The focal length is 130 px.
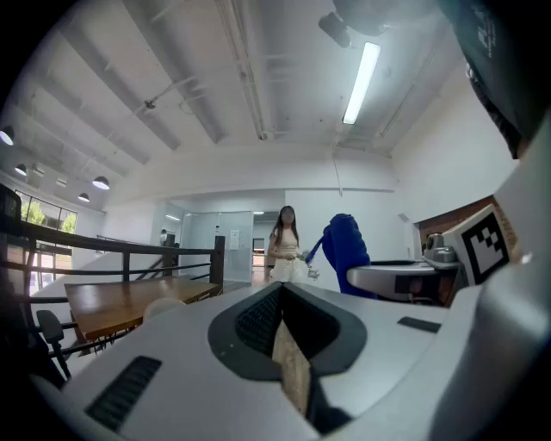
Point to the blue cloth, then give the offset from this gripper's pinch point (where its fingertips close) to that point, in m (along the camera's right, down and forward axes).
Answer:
(346, 251), offset (0.079, -0.014, 0.040)

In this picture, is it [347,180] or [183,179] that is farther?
[183,179]

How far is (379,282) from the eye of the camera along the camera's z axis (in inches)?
4.08

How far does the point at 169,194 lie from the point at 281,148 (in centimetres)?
282.9

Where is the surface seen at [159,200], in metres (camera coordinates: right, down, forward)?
(-3.049, -0.505, 2.691)

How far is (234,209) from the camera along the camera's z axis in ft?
14.054

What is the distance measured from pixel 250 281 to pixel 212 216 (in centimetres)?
259.6

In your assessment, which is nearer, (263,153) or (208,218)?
(263,153)

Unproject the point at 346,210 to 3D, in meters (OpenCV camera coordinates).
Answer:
(1.231, -0.161, 2.147)

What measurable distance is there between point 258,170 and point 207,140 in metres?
1.748

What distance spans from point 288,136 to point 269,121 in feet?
1.747

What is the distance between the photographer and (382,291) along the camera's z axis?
0.096 m

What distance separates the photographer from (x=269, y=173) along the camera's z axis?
238.2 centimetres

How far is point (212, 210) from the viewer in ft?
14.228

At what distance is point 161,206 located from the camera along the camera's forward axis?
3023 millimetres

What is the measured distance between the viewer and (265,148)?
100.48 inches

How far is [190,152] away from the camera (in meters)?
2.800

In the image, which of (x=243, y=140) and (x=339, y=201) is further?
(x=243, y=140)
